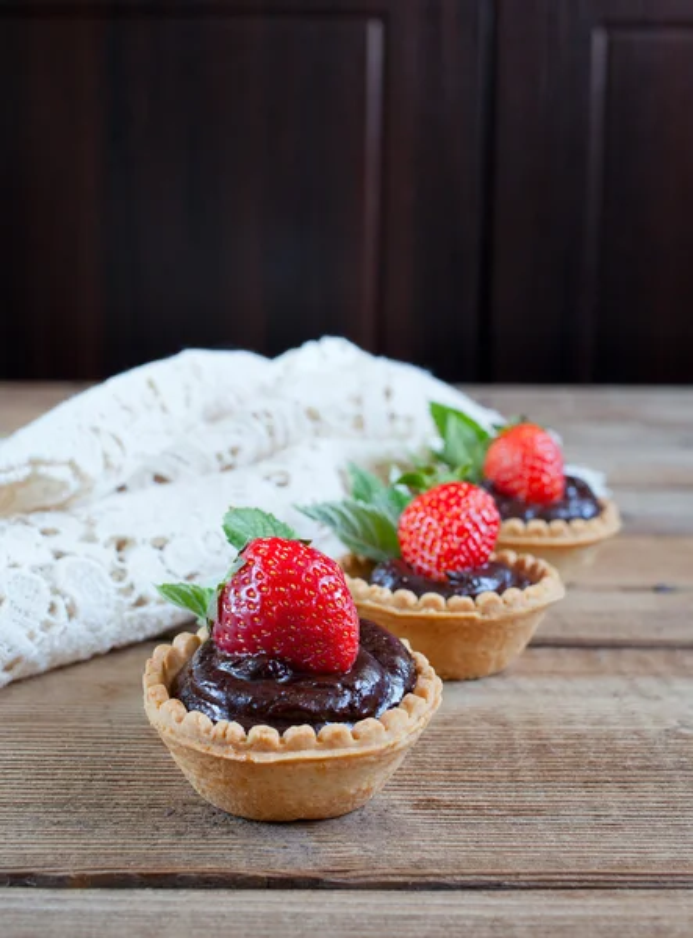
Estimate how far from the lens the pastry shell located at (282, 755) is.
40.8 centimeters

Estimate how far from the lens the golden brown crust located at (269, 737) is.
40.9 centimeters

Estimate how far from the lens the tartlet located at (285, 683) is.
42.3 centimeters

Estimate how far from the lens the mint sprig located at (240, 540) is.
44.7 centimeters

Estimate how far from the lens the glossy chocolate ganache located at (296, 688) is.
42.1 centimeters

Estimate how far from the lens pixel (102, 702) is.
49.4 centimeters

